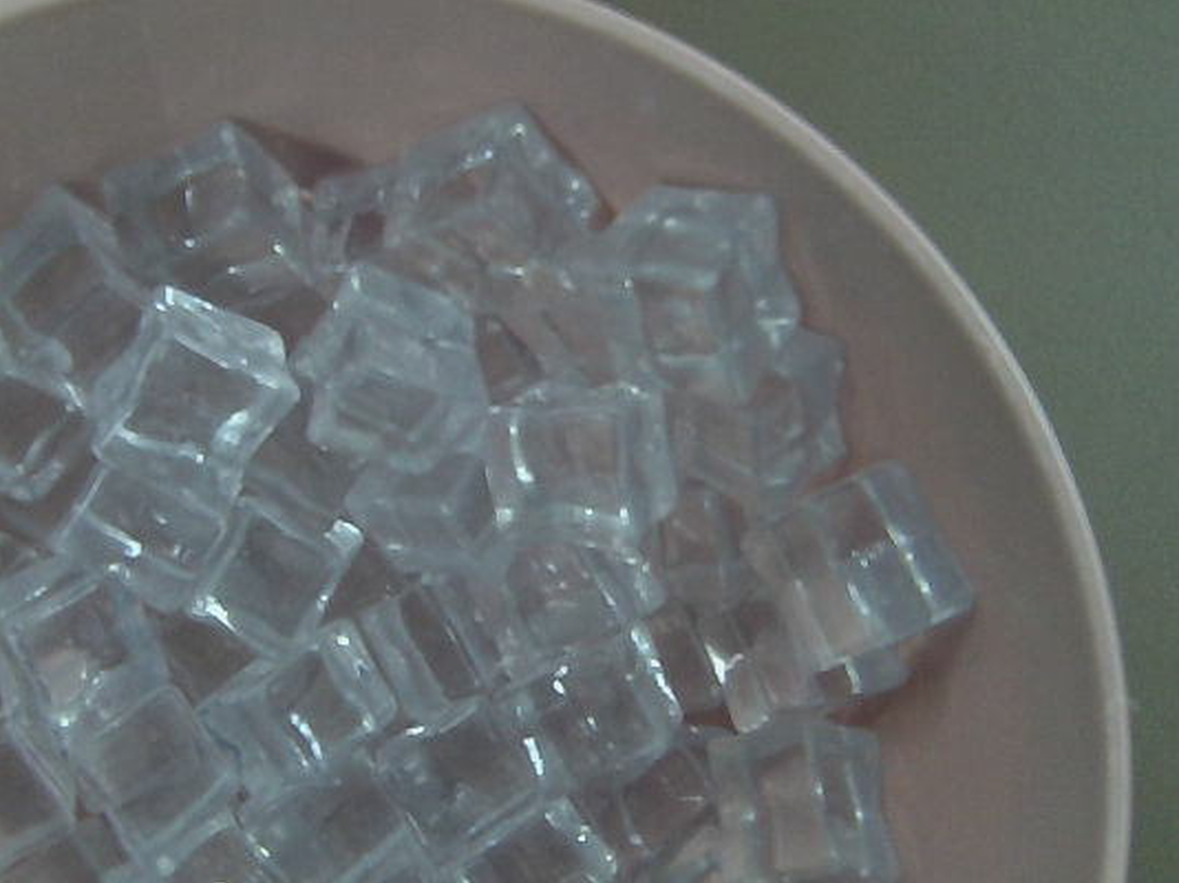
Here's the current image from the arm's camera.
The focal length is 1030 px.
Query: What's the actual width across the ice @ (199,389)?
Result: 2.6 centimeters.
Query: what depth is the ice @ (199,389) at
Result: 16.9 centimeters.
